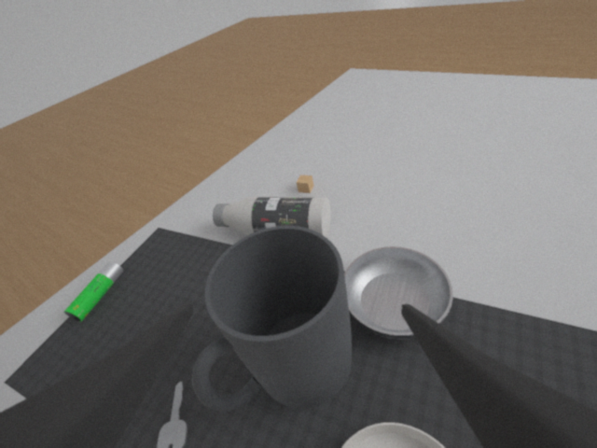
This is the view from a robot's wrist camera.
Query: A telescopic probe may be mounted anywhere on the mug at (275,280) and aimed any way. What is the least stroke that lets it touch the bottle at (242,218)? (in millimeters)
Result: 86
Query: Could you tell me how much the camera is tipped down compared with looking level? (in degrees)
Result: 42
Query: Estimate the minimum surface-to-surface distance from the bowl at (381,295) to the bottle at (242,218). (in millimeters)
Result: 53
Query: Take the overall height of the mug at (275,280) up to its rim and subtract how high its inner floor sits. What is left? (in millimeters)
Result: 111
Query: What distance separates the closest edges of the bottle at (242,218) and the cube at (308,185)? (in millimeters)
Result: 52
